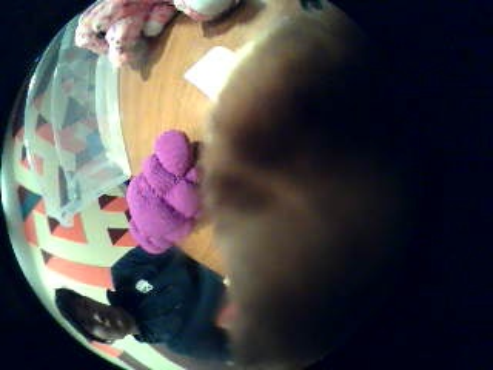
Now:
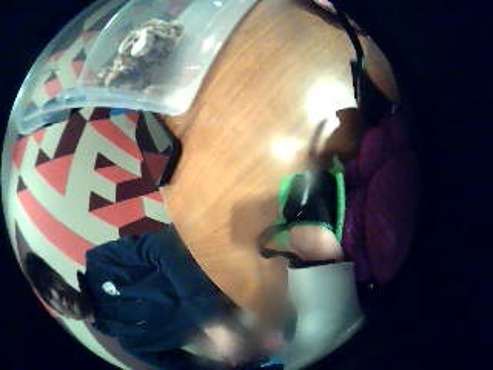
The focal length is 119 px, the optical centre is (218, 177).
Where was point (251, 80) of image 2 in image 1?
[135, 159]
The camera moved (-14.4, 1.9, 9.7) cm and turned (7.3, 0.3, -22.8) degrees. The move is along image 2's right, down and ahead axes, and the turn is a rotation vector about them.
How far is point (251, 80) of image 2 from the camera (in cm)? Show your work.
Same point in image 1: (135, 159)
Lens distortion: too large to triangulate
Depth ≈ 7.6 cm
